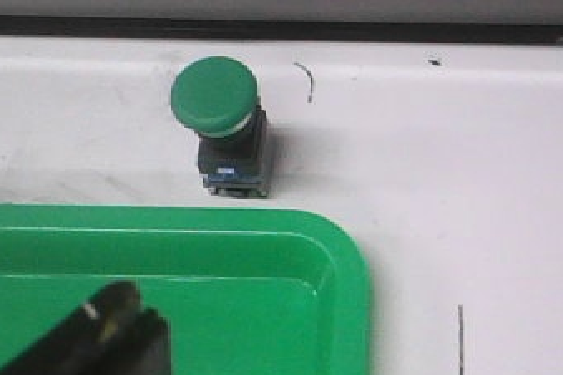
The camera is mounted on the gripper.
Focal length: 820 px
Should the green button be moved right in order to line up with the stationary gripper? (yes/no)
yes
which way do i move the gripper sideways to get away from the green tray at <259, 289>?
right
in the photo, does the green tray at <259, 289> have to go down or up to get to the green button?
up
